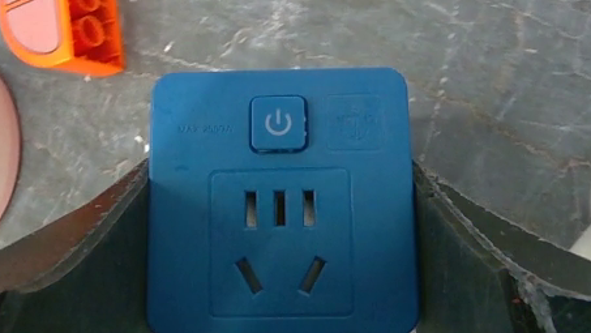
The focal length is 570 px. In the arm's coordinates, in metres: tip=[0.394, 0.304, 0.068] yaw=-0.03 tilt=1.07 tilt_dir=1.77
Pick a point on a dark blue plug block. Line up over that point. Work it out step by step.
Dark blue plug block: at (283, 234)
Where the gripper would land: (284, 169)
Offset right in the image ≈ 0.011 m
Offset up in the image ≈ -0.015 m
Image right, in the arm's axes = (cos(yaw), sin(yaw)) = (cos(-0.03), sin(-0.03)) = (1.000, -0.030)
Image up, in the arm's axes = (-sin(yaw), cos(yaw)) = (0.030, 1.000)
Move = offset right × image right + offset up × image up = 0.011 × (1.000, -0.030) + (-0.015) × (0.030, 1.000) = (0.011, -0.015) m
Target = tip + move = (0.394, 0.304) + (0.011, -0.015) = (0.405, 0.289) m
Length of the move = √(0.011² + (-0.015)²) = 0.019 m
Lined up before the move (within 0.02 m)? 0.019 < 0.02, so yes
